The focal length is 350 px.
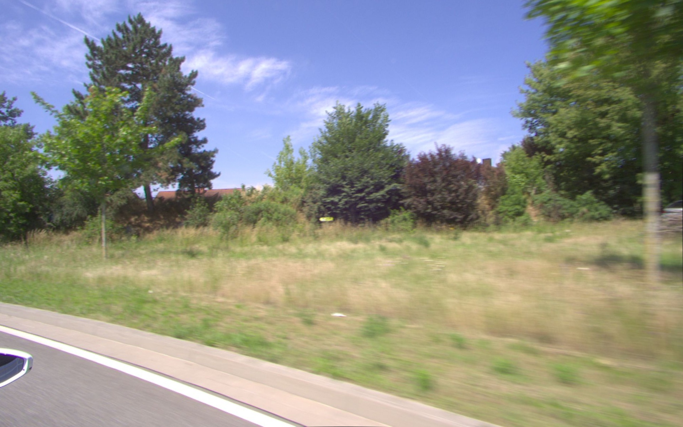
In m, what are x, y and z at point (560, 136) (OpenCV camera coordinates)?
(15.75, -5.81, 25.22)

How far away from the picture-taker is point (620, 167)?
21997 mm

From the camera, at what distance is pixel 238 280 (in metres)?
6.90

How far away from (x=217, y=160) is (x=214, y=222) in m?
4.39

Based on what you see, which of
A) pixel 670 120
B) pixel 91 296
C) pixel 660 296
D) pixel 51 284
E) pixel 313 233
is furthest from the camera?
pixel 670 120

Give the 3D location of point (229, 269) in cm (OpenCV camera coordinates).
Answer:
(-267, 114, 830)

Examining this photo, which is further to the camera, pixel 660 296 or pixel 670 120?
pixel 670 120

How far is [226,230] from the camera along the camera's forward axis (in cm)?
1760

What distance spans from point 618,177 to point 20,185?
36524 mm

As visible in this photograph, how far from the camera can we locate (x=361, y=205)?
2021cm

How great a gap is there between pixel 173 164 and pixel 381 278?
1897 cm

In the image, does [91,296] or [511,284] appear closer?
[511,284]

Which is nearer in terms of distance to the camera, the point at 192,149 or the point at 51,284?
the point at 51,284

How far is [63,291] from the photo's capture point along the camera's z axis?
692 cm

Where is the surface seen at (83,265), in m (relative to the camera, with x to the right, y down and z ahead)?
(-7.12, 1.20, 9.61)

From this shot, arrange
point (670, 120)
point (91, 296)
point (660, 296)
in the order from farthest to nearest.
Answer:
point (670, 120)
point (91, 296)
point (660, 296)

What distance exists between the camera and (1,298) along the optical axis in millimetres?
6515

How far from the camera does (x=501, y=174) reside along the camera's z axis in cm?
2223

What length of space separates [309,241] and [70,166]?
9051 millimetres

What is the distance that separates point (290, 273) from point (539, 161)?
77.7 ft

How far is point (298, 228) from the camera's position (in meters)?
19.3

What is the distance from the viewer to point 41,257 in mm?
10823

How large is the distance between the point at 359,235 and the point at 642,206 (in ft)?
52.4
